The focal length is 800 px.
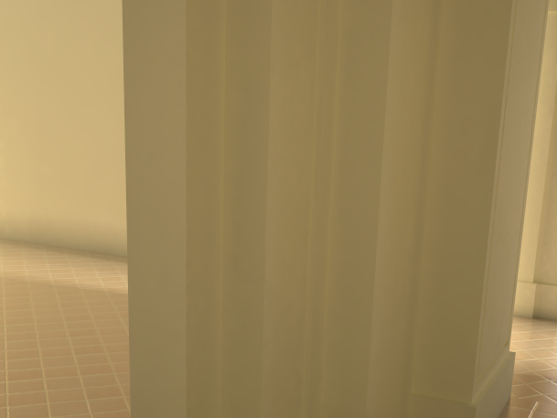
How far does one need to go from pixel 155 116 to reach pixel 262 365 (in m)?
1.40

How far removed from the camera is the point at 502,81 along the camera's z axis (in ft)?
17.3

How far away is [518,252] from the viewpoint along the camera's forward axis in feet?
21.6

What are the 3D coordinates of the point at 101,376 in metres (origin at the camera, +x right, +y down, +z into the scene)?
(-1.58, 1.49, 7.16)

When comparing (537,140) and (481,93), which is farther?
(537,140)

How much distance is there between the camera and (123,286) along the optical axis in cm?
1053

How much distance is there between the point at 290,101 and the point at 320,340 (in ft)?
4.89

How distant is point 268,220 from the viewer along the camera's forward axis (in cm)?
419

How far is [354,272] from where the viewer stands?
480cm

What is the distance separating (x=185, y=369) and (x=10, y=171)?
10.0 m

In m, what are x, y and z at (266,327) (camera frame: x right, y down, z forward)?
(-0.07, 0.64, 4.28)

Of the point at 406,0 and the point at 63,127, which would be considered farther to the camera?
the point at 63,127

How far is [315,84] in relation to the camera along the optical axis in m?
4.55

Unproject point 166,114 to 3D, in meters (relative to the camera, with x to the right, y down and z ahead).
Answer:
(-0.53, -0.44, 3.95)

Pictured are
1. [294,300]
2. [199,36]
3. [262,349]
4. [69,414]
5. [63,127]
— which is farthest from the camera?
[63,127]

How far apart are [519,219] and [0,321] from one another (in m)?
5.59

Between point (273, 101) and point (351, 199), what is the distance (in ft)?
3.02

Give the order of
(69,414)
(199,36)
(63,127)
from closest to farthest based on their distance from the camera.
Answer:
(199,36) < (69,414) < (63,127)

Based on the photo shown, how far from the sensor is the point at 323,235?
4756 mm

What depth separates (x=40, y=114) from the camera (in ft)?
42.3

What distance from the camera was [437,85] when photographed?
17.9ft

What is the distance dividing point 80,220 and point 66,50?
250 cm

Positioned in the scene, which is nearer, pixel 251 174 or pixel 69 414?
pixel 251 174
